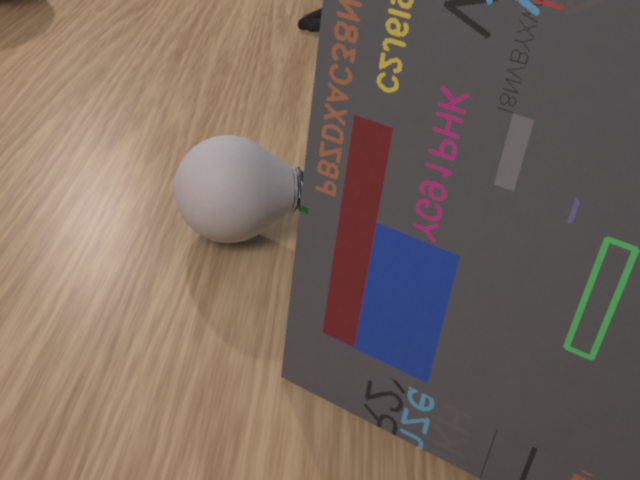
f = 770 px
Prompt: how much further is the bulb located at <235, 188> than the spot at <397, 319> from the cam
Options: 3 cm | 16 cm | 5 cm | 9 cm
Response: 5 cm

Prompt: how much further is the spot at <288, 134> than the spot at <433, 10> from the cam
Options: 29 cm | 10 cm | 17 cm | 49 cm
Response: 17 cm

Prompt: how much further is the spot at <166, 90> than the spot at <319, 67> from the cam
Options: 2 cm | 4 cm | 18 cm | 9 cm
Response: 18 cm

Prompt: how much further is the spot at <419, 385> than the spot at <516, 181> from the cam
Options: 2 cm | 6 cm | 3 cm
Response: 3 cm

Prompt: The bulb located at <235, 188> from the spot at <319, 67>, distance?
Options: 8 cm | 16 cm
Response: 8 cm

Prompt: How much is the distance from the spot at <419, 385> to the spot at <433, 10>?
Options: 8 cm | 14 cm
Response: 8 cm

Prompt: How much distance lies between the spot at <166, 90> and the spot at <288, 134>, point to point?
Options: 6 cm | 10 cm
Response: 6 cm

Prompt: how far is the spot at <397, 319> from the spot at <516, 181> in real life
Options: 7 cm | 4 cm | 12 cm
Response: 4 cm

